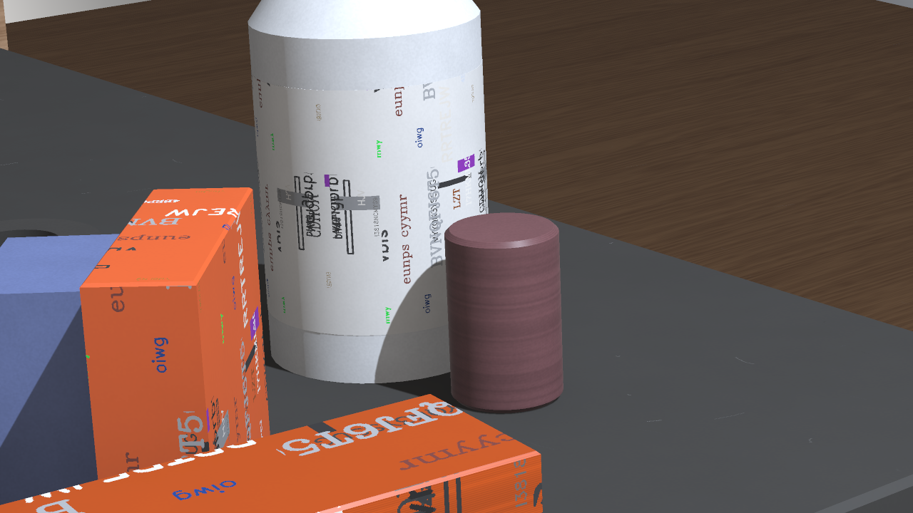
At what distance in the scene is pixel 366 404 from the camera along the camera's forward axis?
62.2 centimetres

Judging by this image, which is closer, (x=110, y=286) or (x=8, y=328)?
(x=110, y=286)

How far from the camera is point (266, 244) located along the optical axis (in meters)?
0.649

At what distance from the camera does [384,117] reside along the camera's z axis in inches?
24.22

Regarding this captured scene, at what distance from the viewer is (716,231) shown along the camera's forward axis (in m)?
3.496

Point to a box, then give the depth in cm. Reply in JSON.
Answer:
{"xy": [176, 331], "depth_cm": 49.2}

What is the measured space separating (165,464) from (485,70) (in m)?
4.275

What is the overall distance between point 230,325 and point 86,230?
0.725 ft

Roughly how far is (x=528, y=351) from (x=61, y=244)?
0.432 feet

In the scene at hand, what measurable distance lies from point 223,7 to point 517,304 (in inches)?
199.86

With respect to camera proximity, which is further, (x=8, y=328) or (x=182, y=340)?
(x=8, y=328)

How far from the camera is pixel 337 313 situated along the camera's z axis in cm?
63.4

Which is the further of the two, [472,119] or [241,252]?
[472,119]

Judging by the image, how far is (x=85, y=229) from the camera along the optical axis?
740 mm

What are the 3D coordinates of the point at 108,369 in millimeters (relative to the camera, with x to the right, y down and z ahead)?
(-80, 26, 496)

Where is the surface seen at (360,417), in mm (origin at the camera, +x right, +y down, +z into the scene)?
(-22, 38, 504)

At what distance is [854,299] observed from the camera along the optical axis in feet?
10.298

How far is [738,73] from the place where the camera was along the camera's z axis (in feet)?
15.117
